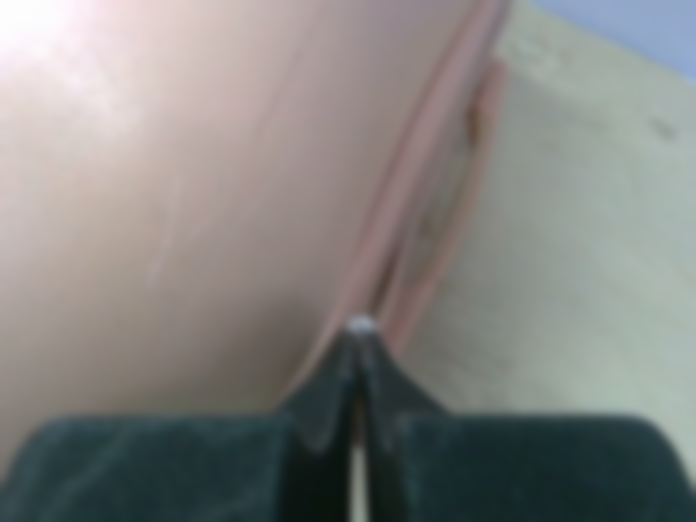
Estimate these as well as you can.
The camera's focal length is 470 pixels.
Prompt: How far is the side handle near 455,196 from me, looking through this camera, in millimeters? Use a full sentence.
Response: Along the camera's viewing axis, the side handle near 455,196 is 323 mm out.

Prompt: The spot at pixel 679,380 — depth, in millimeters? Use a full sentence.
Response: By my estimate, the spot at pixel 679,380 is 267 mm from the camera.

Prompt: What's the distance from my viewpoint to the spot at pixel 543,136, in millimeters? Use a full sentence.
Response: The depth of the spot at pixel 543,136 is 359 mm.

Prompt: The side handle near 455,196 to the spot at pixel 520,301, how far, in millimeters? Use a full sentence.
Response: The straight-line distance between the side handle near 455,196 and the spot at pixel 520,301 is 84 mm.

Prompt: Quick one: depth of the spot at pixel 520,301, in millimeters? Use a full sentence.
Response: The camera sees the spot at pixel 520,301 at a depth of 295 mm.

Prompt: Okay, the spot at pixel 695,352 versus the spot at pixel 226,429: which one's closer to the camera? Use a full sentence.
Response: Of the spot at pixel 695,352 and the spot at pixel 226,429, nearest the camera position is the spot at pixel 226,429.

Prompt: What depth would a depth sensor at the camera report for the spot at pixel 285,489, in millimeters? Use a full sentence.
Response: The z-distance from the camera to the spot at pixel 285,489 is 36 mm.

